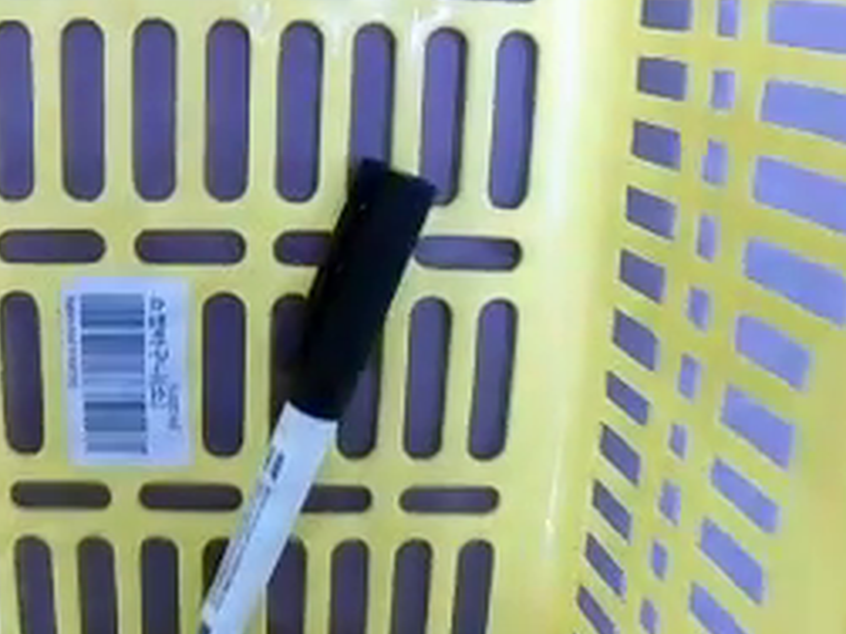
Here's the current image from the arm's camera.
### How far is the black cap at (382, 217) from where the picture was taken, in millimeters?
Approximately 220mm.

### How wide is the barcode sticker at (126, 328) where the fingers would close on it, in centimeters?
Something like 2.5cm.

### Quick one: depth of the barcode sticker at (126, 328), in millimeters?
Around 238mm.

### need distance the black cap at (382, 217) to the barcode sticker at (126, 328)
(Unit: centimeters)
That's roughly 5.5cm.

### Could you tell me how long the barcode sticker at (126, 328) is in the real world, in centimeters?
Probably 3.8cm.

